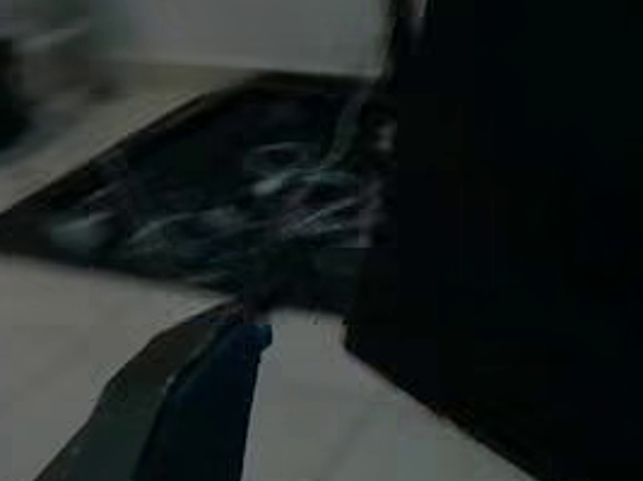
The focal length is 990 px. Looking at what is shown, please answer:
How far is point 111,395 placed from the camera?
0.092 metres

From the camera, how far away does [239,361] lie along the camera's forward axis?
10.2 cm

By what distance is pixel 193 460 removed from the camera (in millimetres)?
91

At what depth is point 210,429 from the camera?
94mm

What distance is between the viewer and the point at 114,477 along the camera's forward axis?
81 mm

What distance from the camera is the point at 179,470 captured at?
88mm
